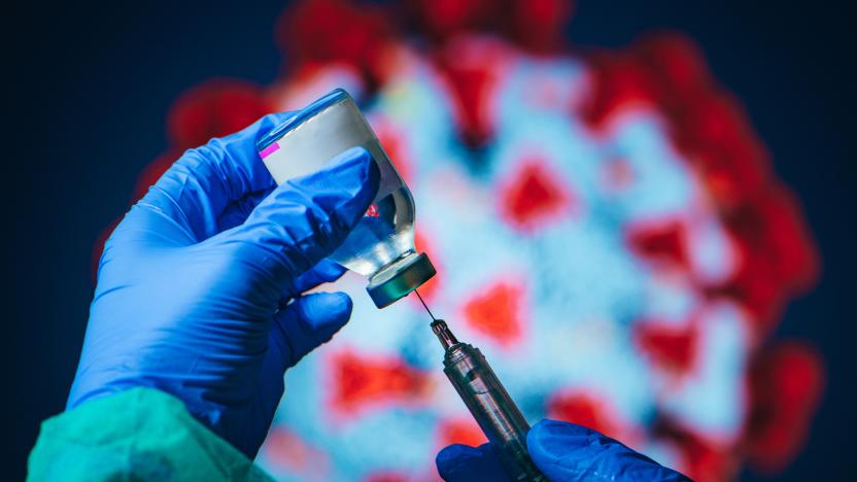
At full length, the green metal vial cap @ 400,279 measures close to 2.1 cm.
